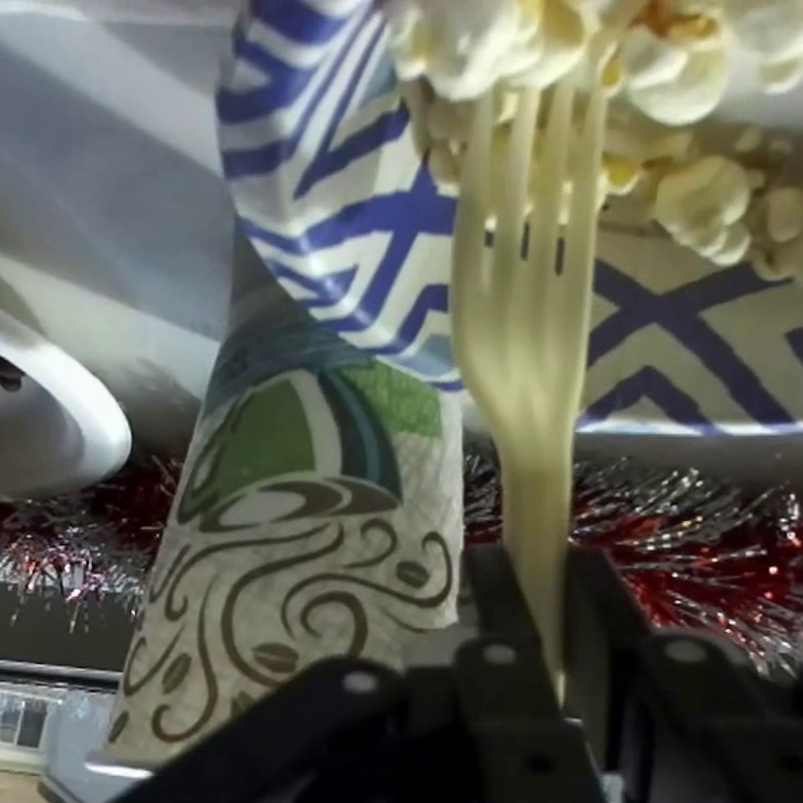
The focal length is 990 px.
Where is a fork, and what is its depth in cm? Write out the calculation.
Position in the image: (520, 285)
Edges: (458, 362), (583, 372)
Apparent span = sqrt((583 - 458)^2 + (372 - 362)^2) = 125 px
Real span: about 2.0 cm
Distance from the camera = focal length * real span / apparent span = 990 * 2.0 / 125 = 15.8 cm
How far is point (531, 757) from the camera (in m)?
0.098
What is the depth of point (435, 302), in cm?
18.4
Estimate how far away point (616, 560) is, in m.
0.317
